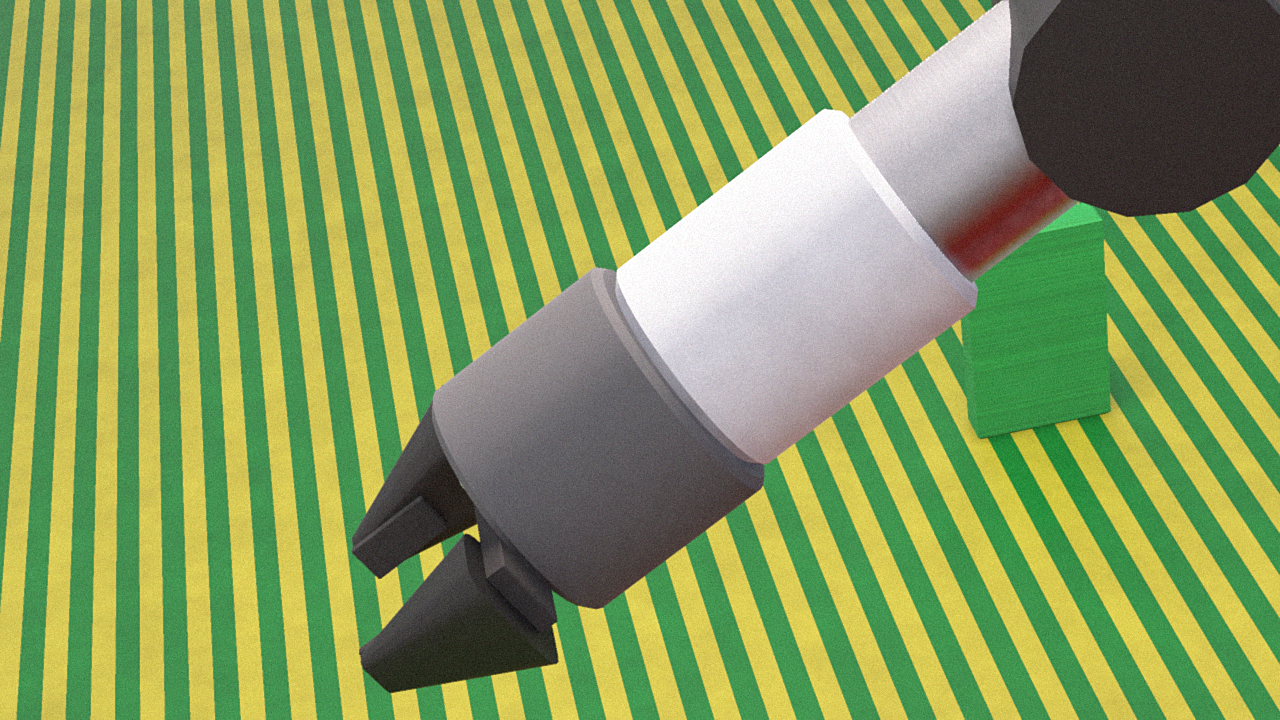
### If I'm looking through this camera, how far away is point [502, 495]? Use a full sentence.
From the viewpoint of this photo, point [502, 495] is 2.1 ft away.

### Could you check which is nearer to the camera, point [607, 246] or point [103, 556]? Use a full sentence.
Of point [607, 246] and point [103, 556], the lower depth value goes to point [103, 556].

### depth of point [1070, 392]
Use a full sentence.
Point [1070, 392] sits 7.6 ft from the camera.

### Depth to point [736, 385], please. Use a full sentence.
Point [736, 385] sits 2.1 ft from the camera.

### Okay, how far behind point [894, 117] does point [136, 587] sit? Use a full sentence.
Taking point [894, 117] as the reference, point [136, 587] is farther away by 5.5 ft.

